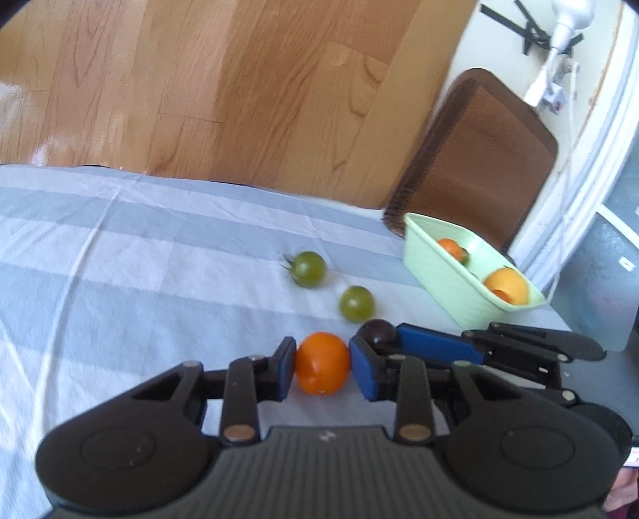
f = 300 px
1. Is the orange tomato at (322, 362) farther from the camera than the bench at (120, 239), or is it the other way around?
The bench.
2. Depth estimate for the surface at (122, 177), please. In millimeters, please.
276 millimeters.
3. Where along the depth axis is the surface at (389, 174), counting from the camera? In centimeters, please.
43.2 centimeters.
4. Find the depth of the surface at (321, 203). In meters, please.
0.430 meters.
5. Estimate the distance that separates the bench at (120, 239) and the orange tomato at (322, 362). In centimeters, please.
18.2 centimeters.
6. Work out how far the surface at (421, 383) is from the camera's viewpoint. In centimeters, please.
8.3 centimeters.
